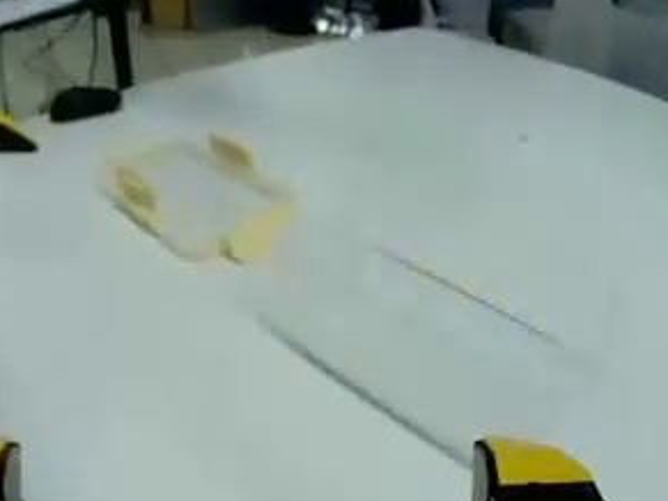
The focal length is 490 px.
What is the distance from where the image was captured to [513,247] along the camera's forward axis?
14.41 inches

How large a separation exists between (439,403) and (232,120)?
16.53 inches

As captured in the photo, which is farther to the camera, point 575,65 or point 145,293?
point 575,65

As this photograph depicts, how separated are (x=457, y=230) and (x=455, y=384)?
15.6 centimetres

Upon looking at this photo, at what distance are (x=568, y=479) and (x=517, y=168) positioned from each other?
1.461 feet

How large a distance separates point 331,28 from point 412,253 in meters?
4.562

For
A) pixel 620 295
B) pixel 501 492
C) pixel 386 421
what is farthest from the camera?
pixel 620 295

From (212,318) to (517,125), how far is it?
1.641ft

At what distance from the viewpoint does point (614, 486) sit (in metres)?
0.198

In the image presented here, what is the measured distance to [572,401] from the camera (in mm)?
244

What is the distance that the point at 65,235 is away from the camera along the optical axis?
33.6cm

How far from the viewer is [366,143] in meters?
0.512

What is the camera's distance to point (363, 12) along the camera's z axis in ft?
14.175

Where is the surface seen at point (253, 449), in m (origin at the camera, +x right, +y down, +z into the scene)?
(-0.034, 0.093, 0.212)

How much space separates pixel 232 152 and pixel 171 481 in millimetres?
293

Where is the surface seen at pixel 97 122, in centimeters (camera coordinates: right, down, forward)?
(-29.0, -15.8, 53.6)

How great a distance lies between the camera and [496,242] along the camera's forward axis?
1.208ft

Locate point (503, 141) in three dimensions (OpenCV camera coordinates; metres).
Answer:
(0.207, -0.125, 0.549)

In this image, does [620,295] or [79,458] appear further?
[620,295]

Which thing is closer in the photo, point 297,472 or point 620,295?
point 297,472

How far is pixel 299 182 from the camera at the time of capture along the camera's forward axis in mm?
428

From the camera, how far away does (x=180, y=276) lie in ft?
1.016

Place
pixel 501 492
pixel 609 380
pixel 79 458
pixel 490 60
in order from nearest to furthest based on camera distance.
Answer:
pixel 501 492
pixel 79 458
pixel 609 380
pixel 490 60
